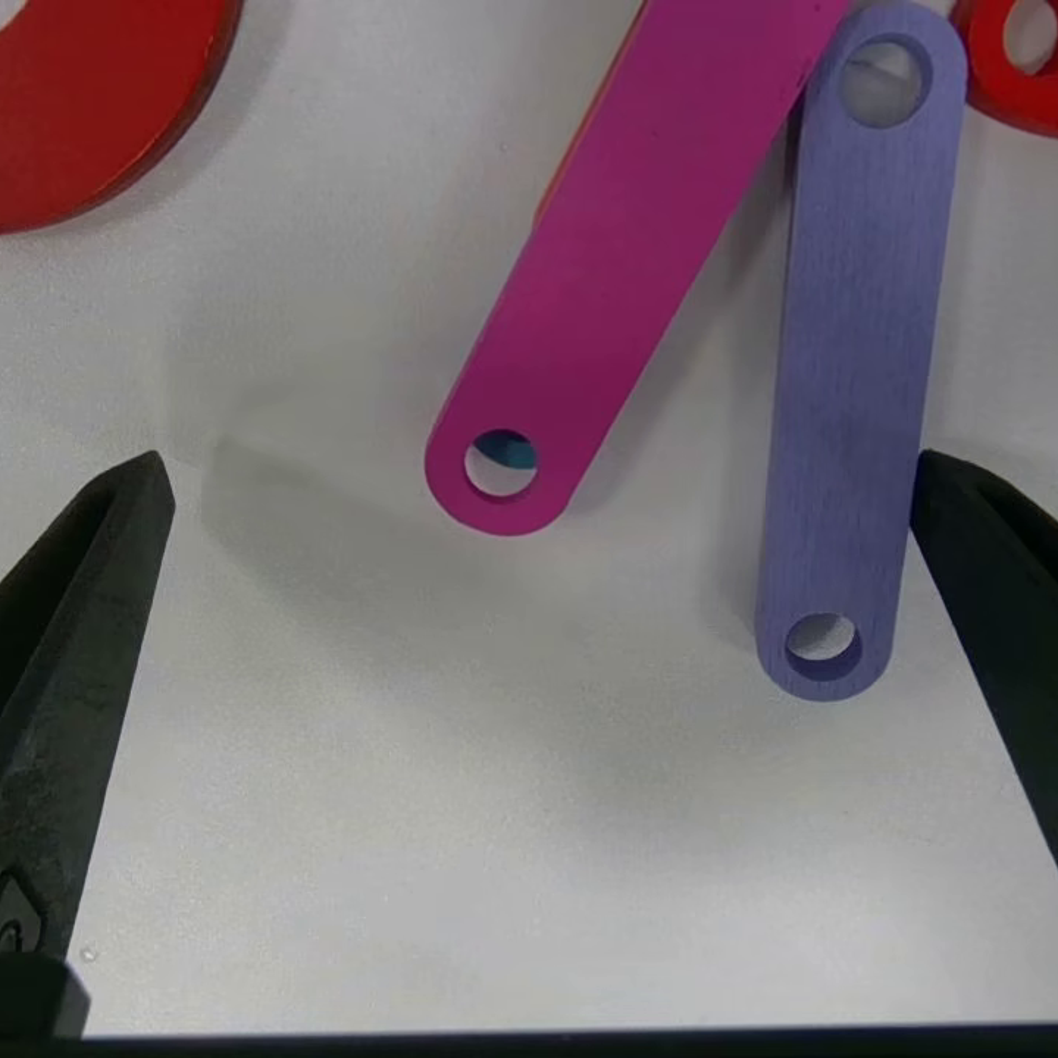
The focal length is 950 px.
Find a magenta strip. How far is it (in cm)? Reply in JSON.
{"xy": [631, 249], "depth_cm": 11.5}
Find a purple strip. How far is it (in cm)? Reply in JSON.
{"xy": [851, 368], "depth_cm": 12.2}
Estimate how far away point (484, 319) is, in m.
0.125
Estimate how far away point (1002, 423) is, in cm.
13.0
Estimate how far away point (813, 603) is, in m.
0.132
